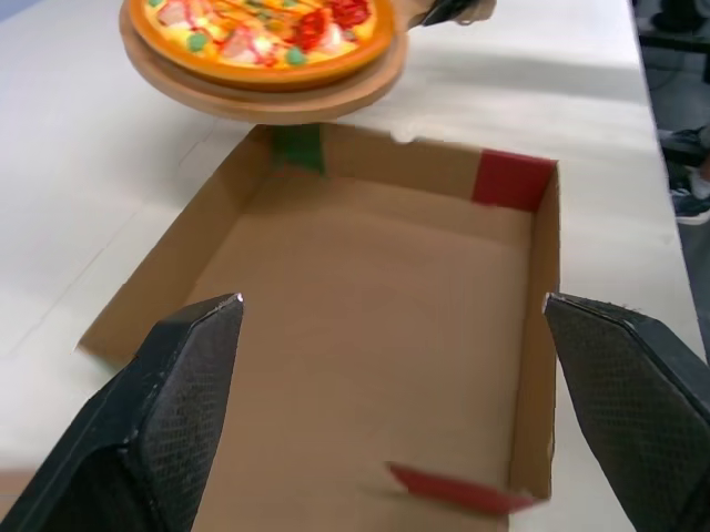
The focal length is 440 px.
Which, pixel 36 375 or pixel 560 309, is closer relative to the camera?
pixel 560 309

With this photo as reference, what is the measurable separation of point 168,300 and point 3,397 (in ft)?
0.321

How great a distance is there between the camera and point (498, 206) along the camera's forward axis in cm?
32.5

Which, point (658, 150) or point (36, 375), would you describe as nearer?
point (36, 375)

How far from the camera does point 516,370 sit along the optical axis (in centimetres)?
24.3

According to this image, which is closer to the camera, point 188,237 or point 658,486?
point 658,486

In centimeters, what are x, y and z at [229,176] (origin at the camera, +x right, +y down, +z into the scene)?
(-9.1, -6.5, 30.8)

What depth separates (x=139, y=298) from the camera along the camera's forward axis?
24.2 cm

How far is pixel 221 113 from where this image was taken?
250mm

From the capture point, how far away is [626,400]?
0.072 meters

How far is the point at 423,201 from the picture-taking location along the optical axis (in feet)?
1.090

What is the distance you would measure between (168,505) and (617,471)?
73mm

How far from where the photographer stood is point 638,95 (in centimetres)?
43.3

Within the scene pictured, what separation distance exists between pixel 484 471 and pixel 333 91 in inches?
8.77

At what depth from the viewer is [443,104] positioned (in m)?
0.418

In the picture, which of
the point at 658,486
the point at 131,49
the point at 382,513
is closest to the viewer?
the point at 658,486

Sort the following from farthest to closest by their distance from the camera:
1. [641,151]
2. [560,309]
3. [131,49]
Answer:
1. [641,151]
2. [131,49]
3. [560,309]

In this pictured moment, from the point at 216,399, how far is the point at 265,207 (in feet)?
0.863

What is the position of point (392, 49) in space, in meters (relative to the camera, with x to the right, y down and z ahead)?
(0.023, -0.142, 0.280)

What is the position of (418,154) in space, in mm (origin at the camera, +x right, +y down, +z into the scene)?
(45, -82, 312)

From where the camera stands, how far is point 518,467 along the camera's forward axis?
0.646 feet

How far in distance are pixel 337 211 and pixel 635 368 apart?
10.65 inches

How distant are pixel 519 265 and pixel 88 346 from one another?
260 mm
